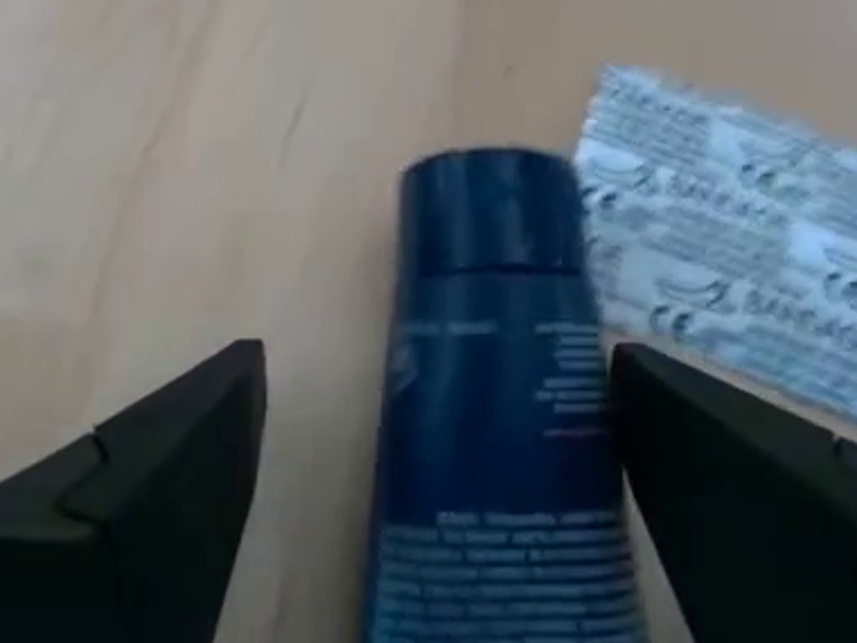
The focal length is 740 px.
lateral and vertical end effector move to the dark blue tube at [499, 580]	right by 0.4 cm and down by 1.3 cm
